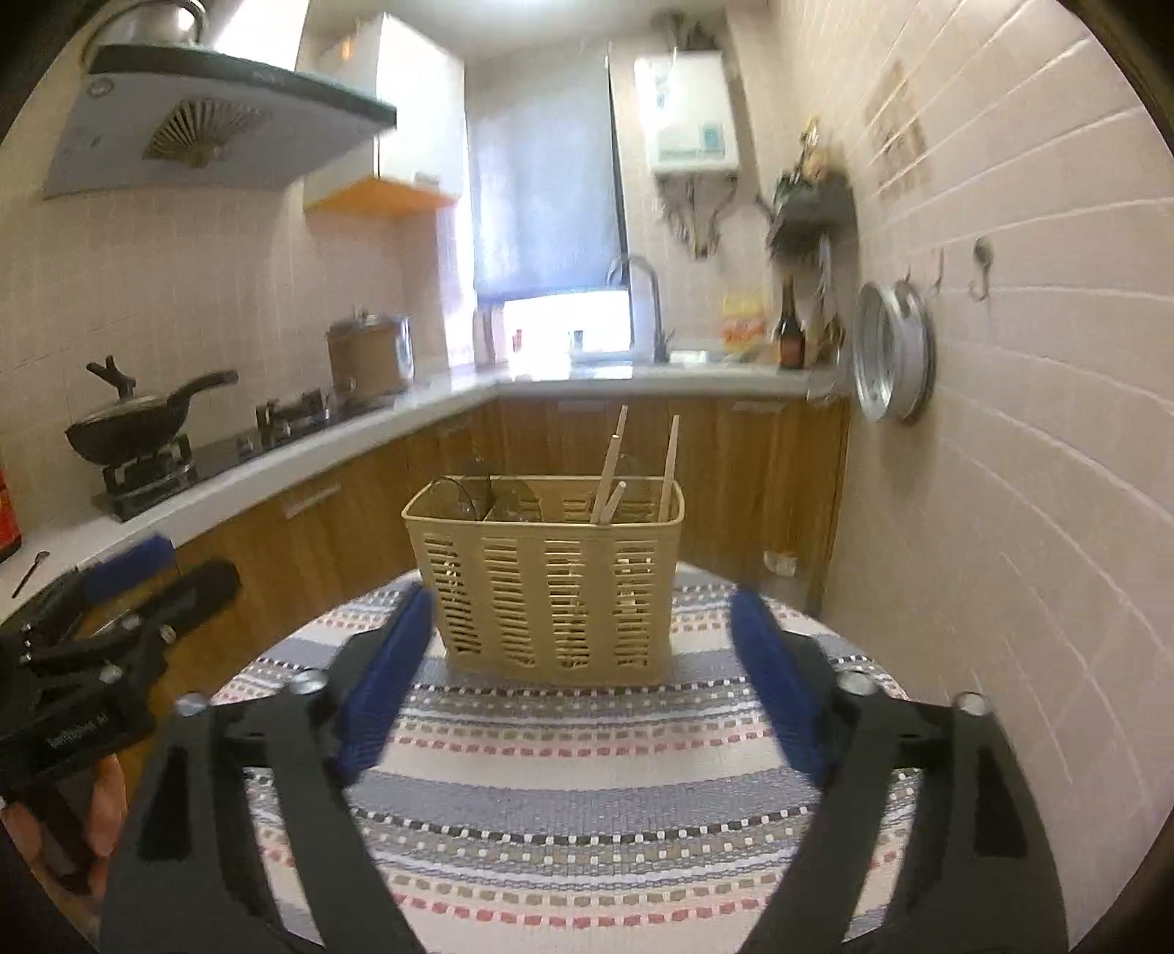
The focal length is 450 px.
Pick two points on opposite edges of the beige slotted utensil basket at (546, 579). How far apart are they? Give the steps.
Actual span: about 15.9 cm
Edge pixels: (540, 683), (544, 476)
Span in the image = sqrt((544 - 540)^2 + (683 - 476)^2) = 207 px
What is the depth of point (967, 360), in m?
0.433
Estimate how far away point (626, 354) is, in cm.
170.3
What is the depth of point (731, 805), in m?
0.212
